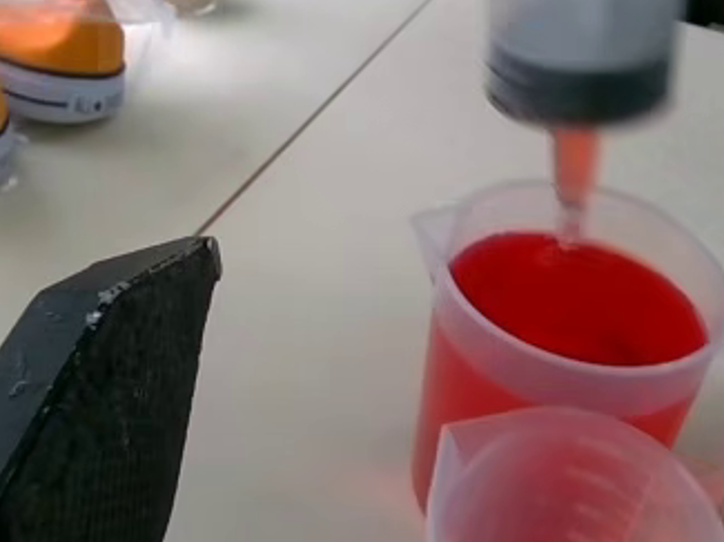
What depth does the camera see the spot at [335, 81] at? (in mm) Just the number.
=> 543
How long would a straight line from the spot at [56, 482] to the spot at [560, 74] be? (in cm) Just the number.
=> 12.1
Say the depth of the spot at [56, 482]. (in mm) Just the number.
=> 66
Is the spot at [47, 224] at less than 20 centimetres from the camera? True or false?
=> False.
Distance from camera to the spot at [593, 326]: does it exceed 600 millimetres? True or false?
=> False.
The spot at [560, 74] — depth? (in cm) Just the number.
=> 15.9
